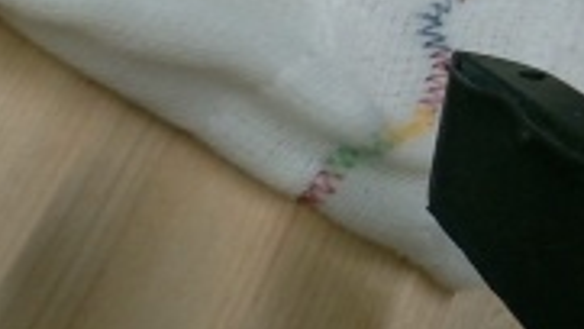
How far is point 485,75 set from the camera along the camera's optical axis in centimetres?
9.5

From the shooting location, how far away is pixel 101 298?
114 mm

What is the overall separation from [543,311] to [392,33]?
0.061 meters

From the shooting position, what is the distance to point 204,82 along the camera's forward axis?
13.0 centimetres

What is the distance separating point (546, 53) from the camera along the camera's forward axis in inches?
5.48

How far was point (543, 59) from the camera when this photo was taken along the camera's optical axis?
0.138 metres

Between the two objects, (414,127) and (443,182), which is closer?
(443,182)

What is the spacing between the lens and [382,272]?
126 millimetres

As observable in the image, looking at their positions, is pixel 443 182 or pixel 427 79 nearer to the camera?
pixel 443 182

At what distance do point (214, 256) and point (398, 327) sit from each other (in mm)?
32

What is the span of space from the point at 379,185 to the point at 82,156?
0.053m

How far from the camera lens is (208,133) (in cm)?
12.8

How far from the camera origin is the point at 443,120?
10.0 cm

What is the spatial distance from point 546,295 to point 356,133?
0.047 m

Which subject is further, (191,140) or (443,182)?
(191,140)

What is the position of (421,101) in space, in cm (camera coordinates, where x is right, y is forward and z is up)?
(2.2, 13.0, 1.1)

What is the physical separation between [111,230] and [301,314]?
0.035 metres

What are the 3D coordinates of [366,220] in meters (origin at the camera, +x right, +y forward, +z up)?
(0.012, 0.129, -0.010)

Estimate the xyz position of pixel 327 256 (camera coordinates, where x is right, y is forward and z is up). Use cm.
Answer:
(0.5, 12.5, -1.6)

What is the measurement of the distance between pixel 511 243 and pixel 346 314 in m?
0.038

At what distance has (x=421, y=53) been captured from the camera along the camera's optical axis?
133 mm
